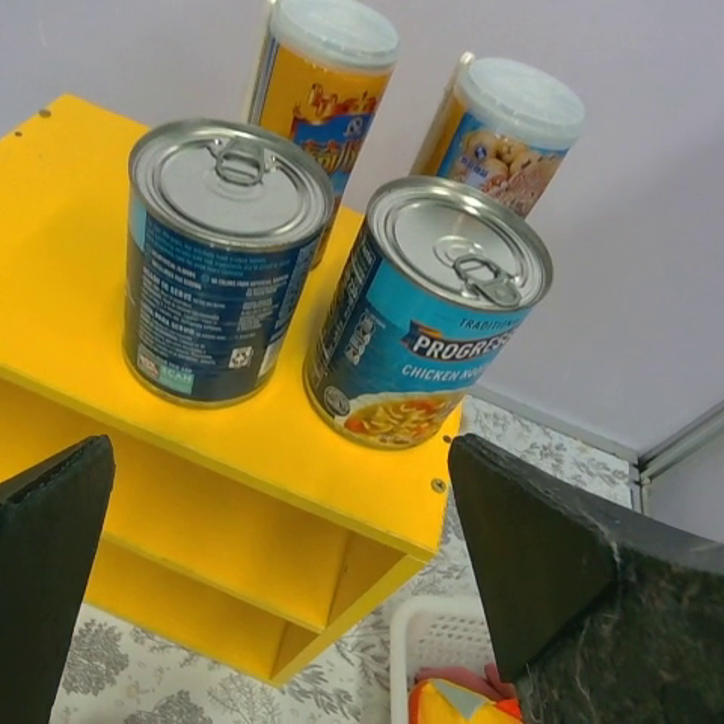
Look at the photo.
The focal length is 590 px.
What lateral offset separates the small can at (448, 270) from the gripper's fingertips?
right by 7 cm
Which way is the tall picture-labelled can at (328, 61) from the gripper, left or right?
right
How much further along its pointing direction must the tool tip go to reach the level of the tall picture-labelled can at (328, 61)?
20 cm
